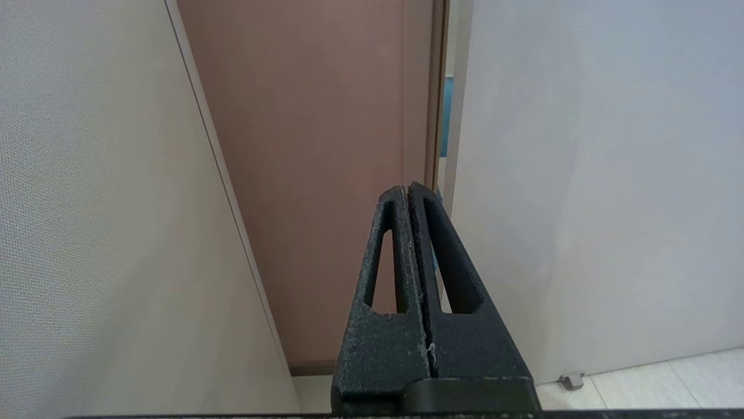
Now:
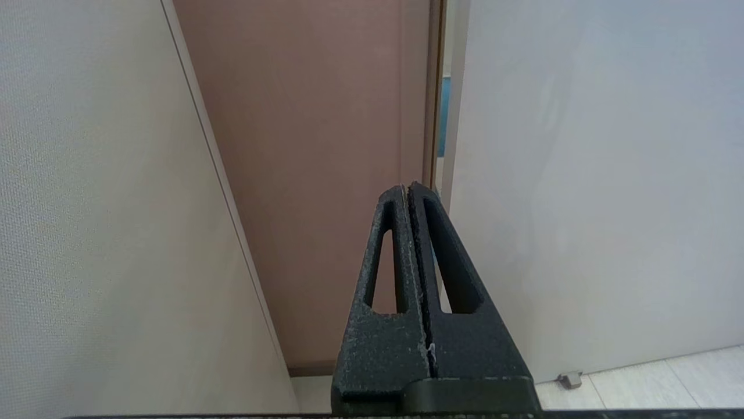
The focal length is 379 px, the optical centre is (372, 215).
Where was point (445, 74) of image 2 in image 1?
[448, 74]
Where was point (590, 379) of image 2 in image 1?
[592, 380]
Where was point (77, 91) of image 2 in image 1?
[81, 90]
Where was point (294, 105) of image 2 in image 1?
[297, 105]
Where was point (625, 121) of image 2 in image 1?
[628, 121]
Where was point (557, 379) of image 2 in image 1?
[558, 380]
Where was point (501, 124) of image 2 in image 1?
[504, 124]
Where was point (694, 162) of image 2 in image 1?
[697, 163]
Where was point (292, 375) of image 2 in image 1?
[293, 374]
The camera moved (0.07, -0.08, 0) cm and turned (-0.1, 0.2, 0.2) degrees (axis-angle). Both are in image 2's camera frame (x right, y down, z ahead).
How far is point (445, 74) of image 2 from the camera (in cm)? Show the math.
Same point in image 1: (448, 74)
Lens distortion: small
Without the rotation = (448, 74) rotated by (0.1, -0.2, -0.2) degrees = (446, 73)
Shift in x = 446 - 445 = 1 px, too small to triangulate
Depth: about 40.2 cm
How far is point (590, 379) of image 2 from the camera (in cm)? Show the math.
Same point in image 1: (592, 380)
Lens distortion: small
Without the rotation = (592, 380) rotated by (0.1, -0.2, -0.2) degrees = (591, 378)
Shift in x = 591 - 590 = 1 px, too small to triangulate
Depth: about 84.6 cm
